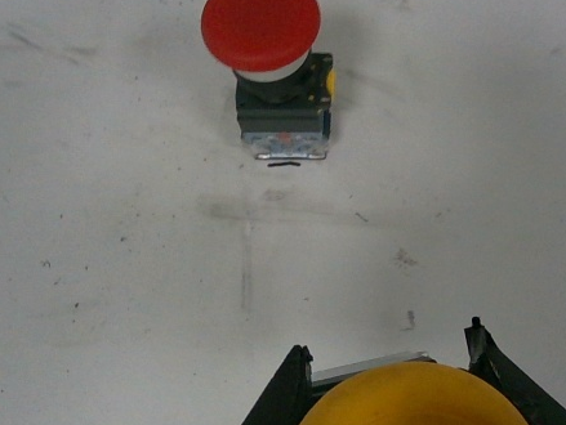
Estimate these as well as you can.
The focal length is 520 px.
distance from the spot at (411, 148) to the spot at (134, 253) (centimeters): 12.8
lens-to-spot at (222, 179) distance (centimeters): 23.1
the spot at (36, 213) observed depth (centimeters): 23.9
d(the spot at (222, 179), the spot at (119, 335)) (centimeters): 7.8
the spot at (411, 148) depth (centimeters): 22.3
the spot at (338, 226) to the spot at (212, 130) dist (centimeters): 7.4
